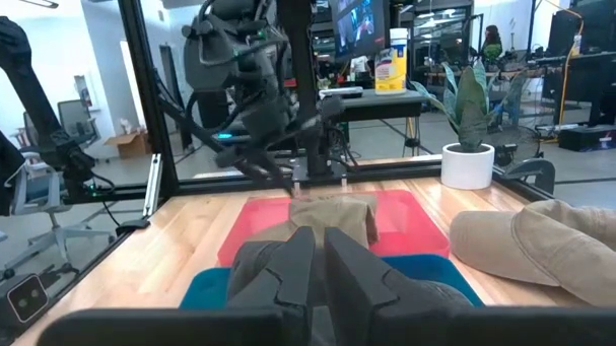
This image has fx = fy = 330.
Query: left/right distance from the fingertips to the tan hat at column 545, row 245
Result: Roughly 10.7 inches to the right for the tan hat at column 545, row 245.
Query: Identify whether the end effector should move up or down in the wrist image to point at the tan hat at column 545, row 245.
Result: Down, in the camera frame.
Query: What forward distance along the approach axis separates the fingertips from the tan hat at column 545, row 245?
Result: Still 8.6 inches.
